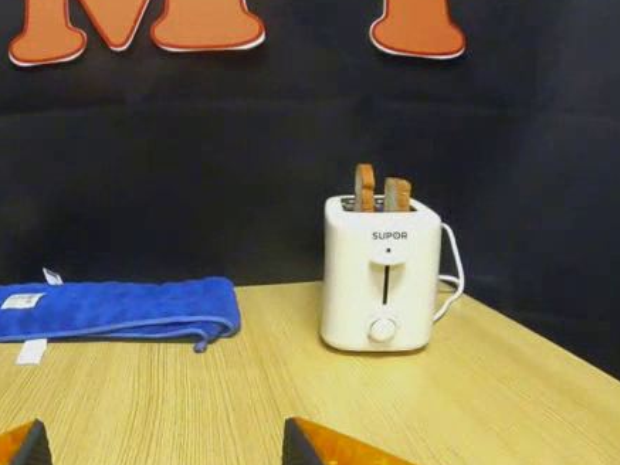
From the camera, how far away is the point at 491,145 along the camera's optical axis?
69.6cm

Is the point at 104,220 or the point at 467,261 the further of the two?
the point at 467,261

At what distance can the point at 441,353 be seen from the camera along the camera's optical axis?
484mm

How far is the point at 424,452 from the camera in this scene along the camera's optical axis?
30.4cm

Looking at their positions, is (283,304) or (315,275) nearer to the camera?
(283,304)

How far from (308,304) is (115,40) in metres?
0.509

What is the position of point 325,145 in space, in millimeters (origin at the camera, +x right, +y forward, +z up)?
(27, 650, 141)

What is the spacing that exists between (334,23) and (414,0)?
143 millimetres

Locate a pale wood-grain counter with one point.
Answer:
(525, 417)

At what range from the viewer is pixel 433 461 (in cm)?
29.2

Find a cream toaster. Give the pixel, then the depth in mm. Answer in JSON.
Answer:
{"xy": [379, 274], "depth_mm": 466}

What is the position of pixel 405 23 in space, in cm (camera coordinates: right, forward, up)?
(16.8, 61.2, 34.4)

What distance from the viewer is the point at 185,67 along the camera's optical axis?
577 millimetres

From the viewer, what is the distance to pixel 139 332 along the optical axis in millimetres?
489

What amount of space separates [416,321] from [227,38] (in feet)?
1.564

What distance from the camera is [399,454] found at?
303mm

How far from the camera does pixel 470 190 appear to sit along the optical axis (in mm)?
714

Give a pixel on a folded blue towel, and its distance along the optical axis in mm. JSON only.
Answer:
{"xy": [107, 309], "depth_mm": 499}

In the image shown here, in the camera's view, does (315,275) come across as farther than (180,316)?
Yes

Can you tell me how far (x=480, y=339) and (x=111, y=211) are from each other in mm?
542
